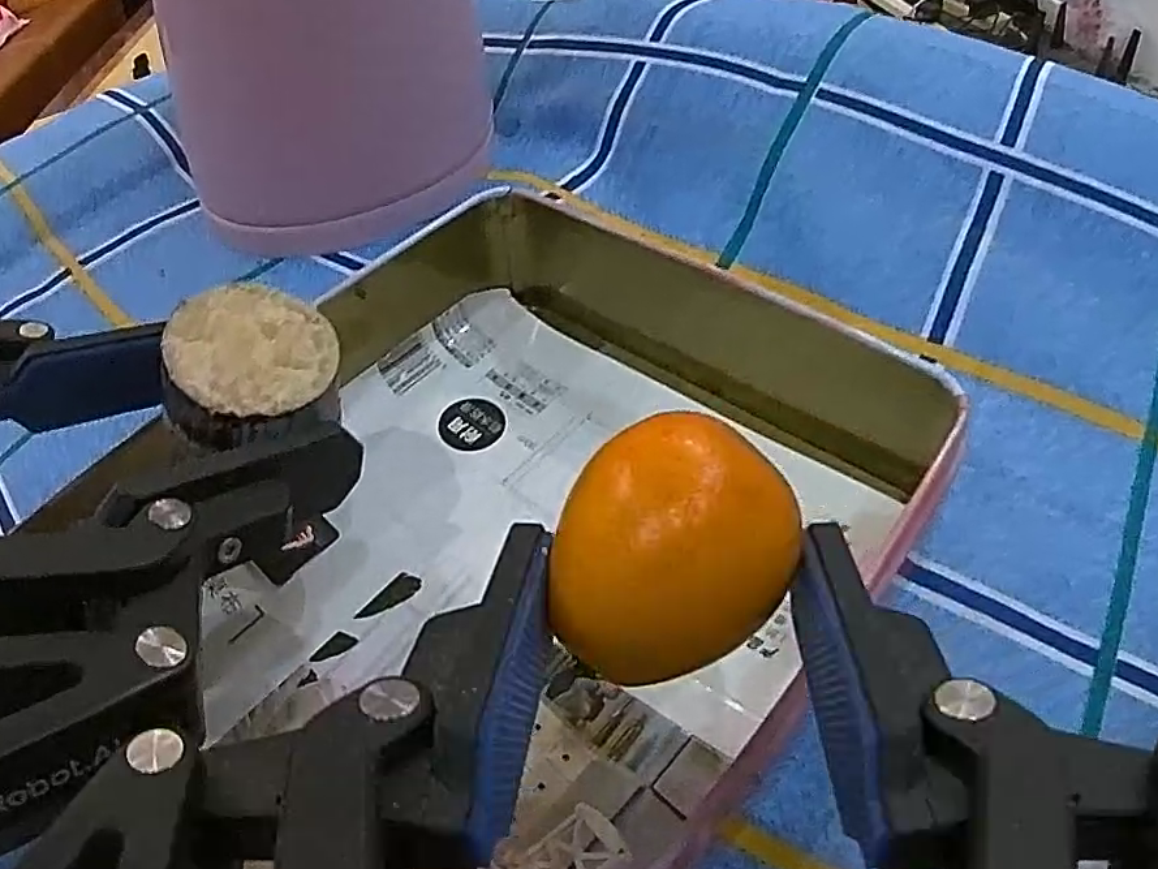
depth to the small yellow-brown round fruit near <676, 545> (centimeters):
10.0
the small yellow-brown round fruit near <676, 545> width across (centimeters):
3.8
